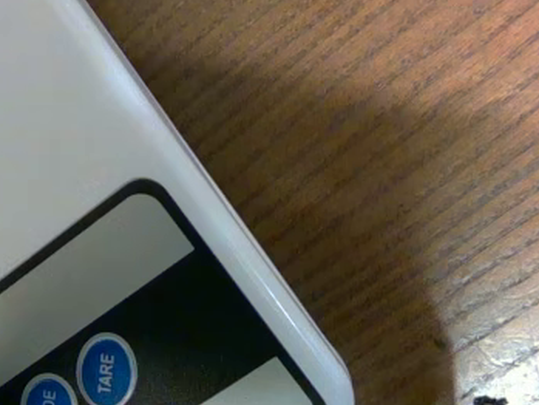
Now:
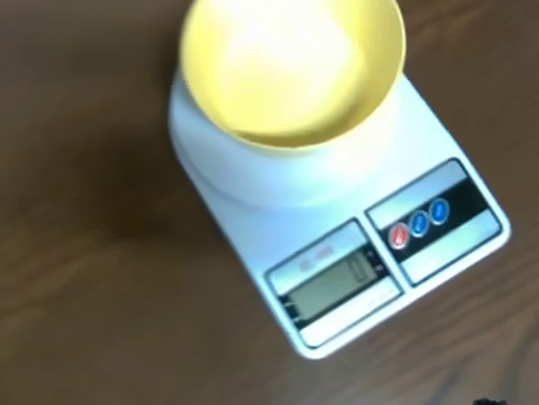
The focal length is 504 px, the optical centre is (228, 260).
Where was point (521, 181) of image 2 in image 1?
[422, 210]
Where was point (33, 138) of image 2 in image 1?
out of view
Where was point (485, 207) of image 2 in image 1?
[265, 351]
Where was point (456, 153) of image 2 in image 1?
[152, 159]
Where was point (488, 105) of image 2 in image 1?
out of view
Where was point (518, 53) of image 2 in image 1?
out of view
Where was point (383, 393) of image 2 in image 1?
out of view
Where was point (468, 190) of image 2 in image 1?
[200, 302]
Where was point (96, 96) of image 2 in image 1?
out of view
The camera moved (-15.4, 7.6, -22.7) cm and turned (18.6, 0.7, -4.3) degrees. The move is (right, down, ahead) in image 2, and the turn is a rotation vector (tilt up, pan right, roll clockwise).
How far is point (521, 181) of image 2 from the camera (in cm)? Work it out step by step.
In image 1: (422, 210)
Lens distortion: small
Without the rotation = (422, 210) rotated by (-18.6, -0.7, 4.3) degrees = (417, 390)
Shift in y = 390 - 181 = 209 px
Pixels from centre = 390 - 260 = 130 px
Depth = (focal length × move down - pixels from centre × move ahead) / shift = (504 × 7.6 - 130 × (-22.7)) / 209 = (3830.4 - (-2951)) / 209 = 6781.4 / 209 = 32.4 cm
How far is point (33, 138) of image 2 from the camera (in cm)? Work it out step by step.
In image 1: out of view, so can't triangulate
Depth by eye ≈ 36.2 cm
